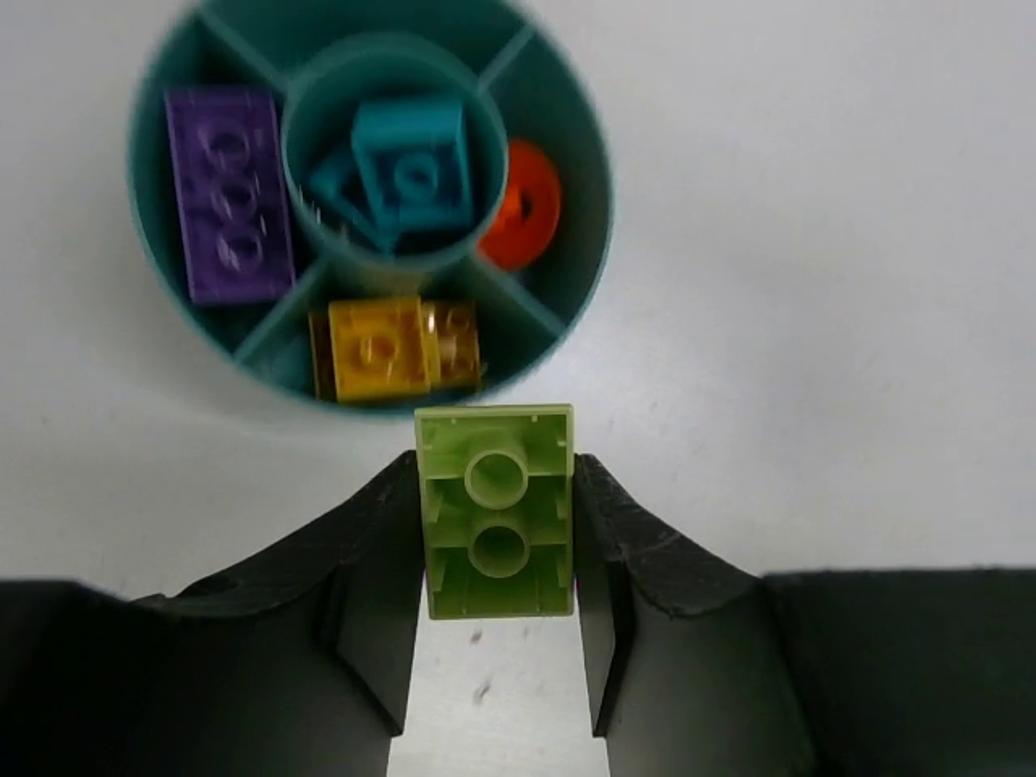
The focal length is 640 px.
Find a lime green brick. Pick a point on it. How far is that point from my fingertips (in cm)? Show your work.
Where the fingertips would meet: at (497, 466), depth ≈ 14.9 cm
Lime green brick: at (494, 465), depth ≈ 13.7 cm
Forward = object depth − fingertip depth = 13.7 − 14.9 = -1.2 cm
Right of the fingertips ≈ 0.0 cm
Down from the fingertips ≈ -0.2 cm
Distance = √(forward² + right² + down²) = √((-1.2)² + 0.0² + (-0.2)²) = 1.2 cm
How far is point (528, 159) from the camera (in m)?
0.240
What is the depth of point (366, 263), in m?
0.174
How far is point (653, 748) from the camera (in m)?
0.067
